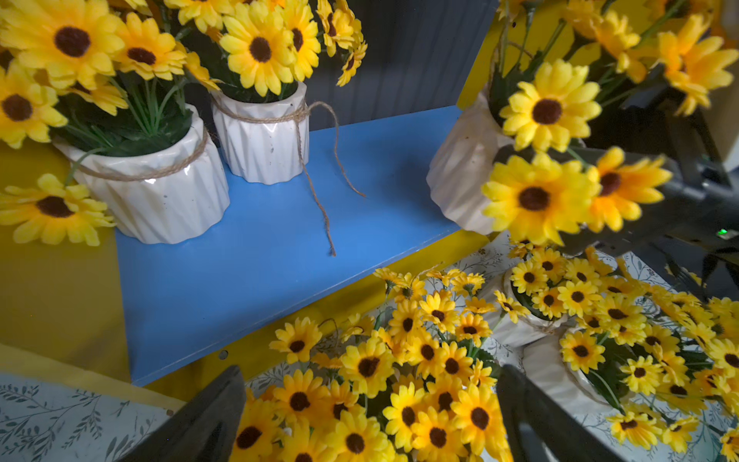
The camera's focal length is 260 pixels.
Prompt: What's farther from the viewpoint: the back pot at (264, 140) or the surface at (593, 425)? Tell me briefly.
Response: The surface at (593, 425).

Prompt: Is distance camera to the surface at (403, 178) smaller than 0.8 m?
Response: yes

Prompt: Which is farther out, the surface at (539, 139) or the surface at (407, 307)? Tell me briefly.
Response: Looks like the surface at (407, 307).

Prompt: Give an estimate of the distance between the back pot at (264, 140) and the surface at (593, 425). Report lengths in metres. Tell me briefly.
Response: Somewhere around 0.511 m.

